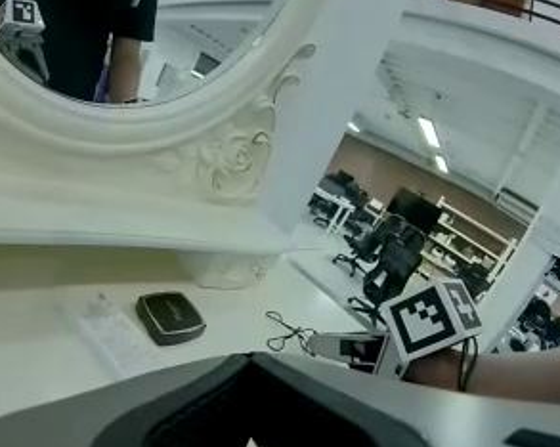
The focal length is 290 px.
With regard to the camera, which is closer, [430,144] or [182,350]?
[182,350]

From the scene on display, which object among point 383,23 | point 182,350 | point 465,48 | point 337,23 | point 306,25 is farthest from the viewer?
point 465,48

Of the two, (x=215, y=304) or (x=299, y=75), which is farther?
(x=299, y=75)

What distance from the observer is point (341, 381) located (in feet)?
0.287

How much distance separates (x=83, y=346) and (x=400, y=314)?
0.313 m

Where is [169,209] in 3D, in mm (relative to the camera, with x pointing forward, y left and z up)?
(401, 161, 21)

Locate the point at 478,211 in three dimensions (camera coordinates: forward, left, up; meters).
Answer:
(4.387, -3.289, 0.198)

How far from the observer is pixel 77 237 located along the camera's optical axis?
0.746 ft

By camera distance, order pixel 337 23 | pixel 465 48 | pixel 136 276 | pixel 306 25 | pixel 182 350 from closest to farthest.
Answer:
pixel 182 350, pixel 136 276, pixel 306 25, pixel 337 23, pixel 465 48

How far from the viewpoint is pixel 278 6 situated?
405 mm

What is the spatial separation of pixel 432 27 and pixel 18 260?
3164 millimetres

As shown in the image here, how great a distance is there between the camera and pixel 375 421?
6.4 cm

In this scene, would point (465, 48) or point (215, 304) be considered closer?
point (215, 304)

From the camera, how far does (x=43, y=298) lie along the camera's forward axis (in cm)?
23.9

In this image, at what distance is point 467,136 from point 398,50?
1913 mm

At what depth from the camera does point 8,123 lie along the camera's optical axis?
20.4 cm

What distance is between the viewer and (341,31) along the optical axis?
0.500 m

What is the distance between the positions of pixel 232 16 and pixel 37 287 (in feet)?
15.580

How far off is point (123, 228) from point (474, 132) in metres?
4.591

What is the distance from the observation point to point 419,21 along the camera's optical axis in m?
2.277

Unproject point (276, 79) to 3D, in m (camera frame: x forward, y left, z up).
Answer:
(0.441, 0.002, 0.234)

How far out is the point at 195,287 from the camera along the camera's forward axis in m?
0.411

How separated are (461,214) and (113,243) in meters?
5.323
